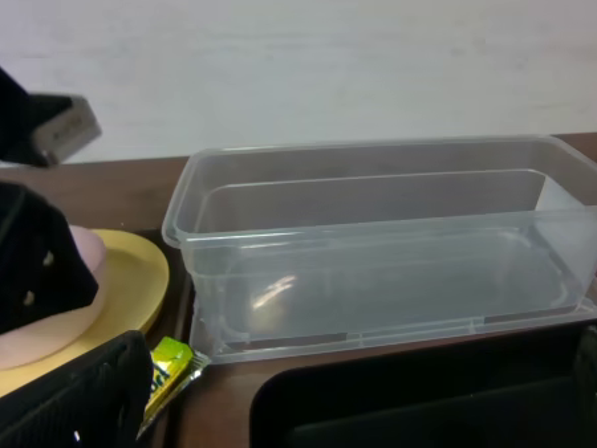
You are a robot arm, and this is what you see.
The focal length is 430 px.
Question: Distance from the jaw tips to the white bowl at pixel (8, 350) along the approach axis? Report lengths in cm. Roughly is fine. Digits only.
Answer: 13

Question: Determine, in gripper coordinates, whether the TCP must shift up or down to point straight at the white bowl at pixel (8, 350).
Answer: down

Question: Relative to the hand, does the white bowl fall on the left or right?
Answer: left

